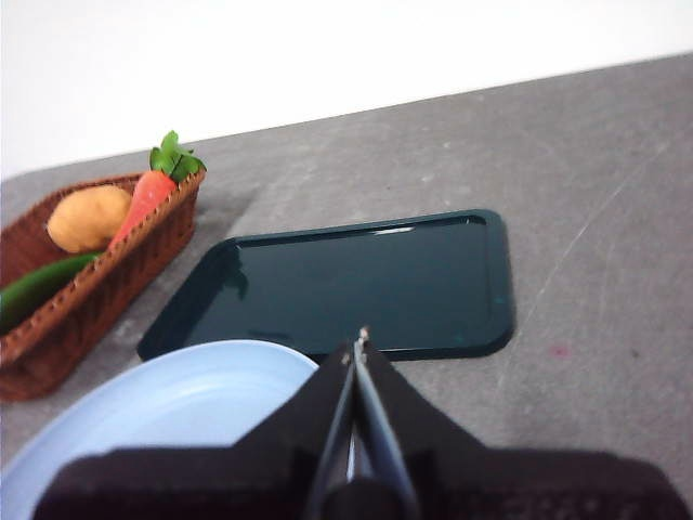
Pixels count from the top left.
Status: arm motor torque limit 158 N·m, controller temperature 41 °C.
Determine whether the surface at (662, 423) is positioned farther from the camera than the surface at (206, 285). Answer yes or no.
no
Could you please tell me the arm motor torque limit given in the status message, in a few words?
158 N·m
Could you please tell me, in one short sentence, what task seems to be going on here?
The robot seems to be getting ready to move items among a basket, a tray and a plate.
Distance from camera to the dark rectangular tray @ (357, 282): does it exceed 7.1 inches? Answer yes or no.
yes
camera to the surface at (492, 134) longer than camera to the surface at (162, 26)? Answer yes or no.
no
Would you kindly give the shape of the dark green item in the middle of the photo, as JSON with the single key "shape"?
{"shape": "rectangle with rounded corners"}
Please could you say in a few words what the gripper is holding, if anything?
Nothing that can be seen.
